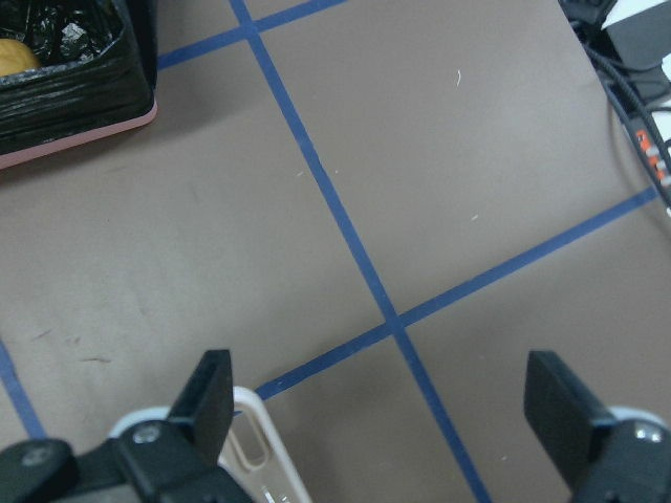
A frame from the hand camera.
The actual distance between the point at column 398, row 294 and the point at column 461, row 380 is close to 7.8 cm.
From the viewpoint of this photo, the point at column 461, row 380 is 35.6 cm away.
The point at column 398, row 294 is at a depth of 36.0 cm.
The distance of the point at column 105, row 398 from the point at column 486, row 433 is about 26.6 cm.
The camera sees the point at column 486, row 433 at a depth of 35.3 cm.
Seen from the camera, the point at column 105, row 398 lies at a depth of 31.9 cm.
The point at column 143, row 276 lies at roughly 33.5 cm from the camera.
